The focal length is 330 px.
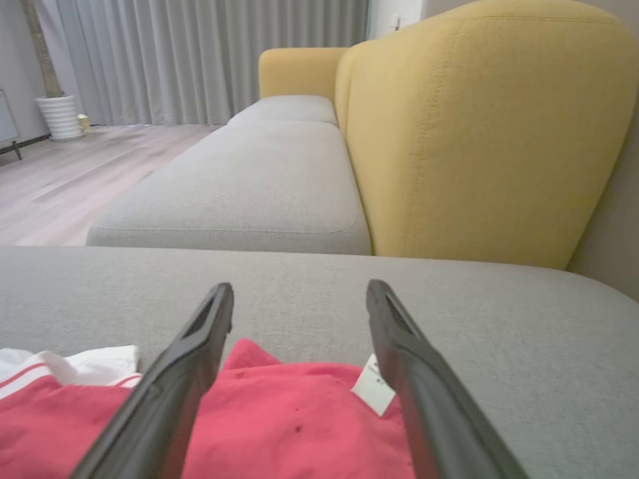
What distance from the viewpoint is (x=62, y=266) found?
0.398m

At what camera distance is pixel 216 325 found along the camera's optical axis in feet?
0.291

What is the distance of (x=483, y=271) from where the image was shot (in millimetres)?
440

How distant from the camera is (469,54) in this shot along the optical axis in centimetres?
44.4

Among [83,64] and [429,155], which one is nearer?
[429,155]

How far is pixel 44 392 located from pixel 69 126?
367.6 cm

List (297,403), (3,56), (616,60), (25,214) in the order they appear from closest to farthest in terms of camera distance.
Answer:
1. (297,403)
2. (616,60)
3. (25,214)
4. (3,56)

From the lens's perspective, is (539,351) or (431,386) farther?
(539,351)

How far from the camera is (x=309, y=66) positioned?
260.4 cm

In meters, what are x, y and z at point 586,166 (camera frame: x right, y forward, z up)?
(0.371, 0.485, 0.101)

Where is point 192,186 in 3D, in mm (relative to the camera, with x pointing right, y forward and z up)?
(-274, 705, 115)

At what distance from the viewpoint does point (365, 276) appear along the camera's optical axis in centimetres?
39.9

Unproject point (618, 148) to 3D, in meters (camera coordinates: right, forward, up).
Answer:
(0.412, 0.482, 0.126)

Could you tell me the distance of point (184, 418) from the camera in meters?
0.067

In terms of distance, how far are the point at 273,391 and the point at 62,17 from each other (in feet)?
14.975

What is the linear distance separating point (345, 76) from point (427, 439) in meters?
1.811

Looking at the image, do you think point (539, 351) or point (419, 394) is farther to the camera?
point (539, 351)

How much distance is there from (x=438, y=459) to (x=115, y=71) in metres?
4.397

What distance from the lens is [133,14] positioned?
3215 millimetres

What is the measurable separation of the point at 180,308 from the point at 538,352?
13.18 inches

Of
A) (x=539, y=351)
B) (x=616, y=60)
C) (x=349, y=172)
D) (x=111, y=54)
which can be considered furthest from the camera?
(x=111, y=54)

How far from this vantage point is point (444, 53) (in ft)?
1.520

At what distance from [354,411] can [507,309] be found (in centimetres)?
24.9
